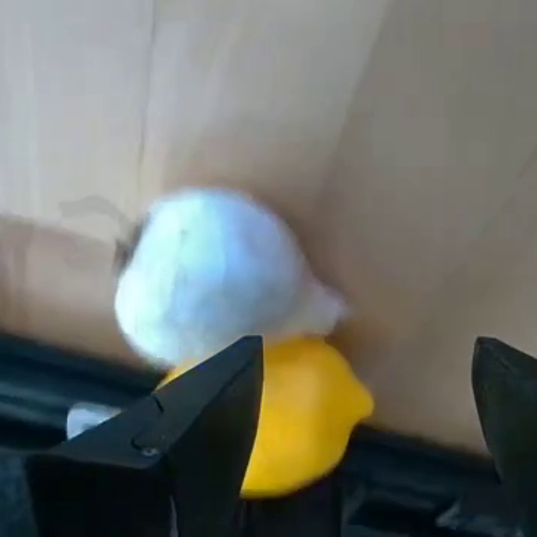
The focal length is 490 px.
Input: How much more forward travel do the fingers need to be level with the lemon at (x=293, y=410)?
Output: Looks like 1.8 centimetres.
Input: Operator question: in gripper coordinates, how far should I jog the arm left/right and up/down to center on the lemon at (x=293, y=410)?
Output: The gripper should go 2.0 centimetres left and 2.8 centimetres down.
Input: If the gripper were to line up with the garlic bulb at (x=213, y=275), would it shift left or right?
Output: Easy: left.
